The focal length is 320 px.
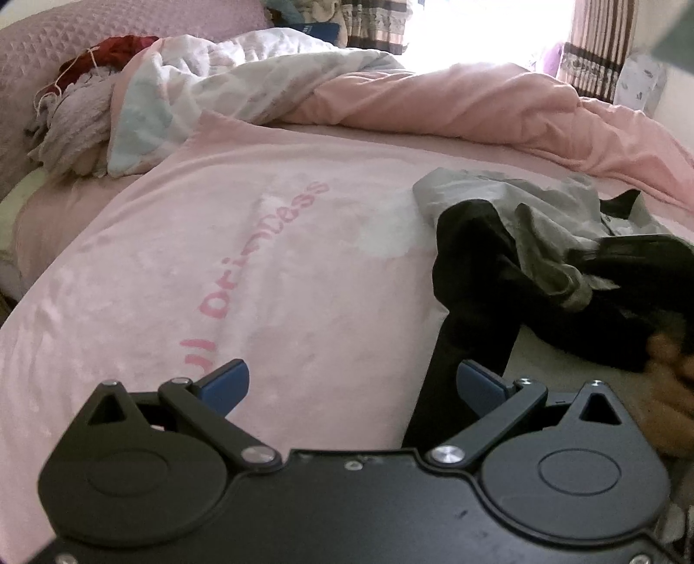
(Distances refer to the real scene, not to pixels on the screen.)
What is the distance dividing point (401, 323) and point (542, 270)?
0.123m

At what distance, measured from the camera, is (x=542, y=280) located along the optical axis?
23.2 centimetres

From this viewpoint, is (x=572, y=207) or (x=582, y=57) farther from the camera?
(x=582, y=57)

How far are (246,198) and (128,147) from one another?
0.345 m

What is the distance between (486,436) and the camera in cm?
6.6

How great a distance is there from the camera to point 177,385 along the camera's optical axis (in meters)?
0.086

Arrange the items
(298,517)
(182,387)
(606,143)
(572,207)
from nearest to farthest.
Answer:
(298,517)
(182,387)
(572,207)
(606,143)

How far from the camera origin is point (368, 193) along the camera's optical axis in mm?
376

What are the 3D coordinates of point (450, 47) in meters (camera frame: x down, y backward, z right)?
(-1.951, -2.068, 0.781)

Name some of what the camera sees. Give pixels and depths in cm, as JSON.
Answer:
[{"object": "pink duvet", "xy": [499, 109], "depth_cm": 51.0}, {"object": "bed", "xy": [282, 269], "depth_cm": 28.3}]

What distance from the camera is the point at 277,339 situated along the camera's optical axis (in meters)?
0.234

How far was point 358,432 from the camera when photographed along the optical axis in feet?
0.618

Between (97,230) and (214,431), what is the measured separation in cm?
42.4

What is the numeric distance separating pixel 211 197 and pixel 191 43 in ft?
2.083

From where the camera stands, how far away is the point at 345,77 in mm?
550

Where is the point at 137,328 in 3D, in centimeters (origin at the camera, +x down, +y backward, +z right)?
(3.7, -23.1, -18.7)

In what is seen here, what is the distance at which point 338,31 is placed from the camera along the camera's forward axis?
1.664 meters

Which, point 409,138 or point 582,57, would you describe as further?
point 582,57
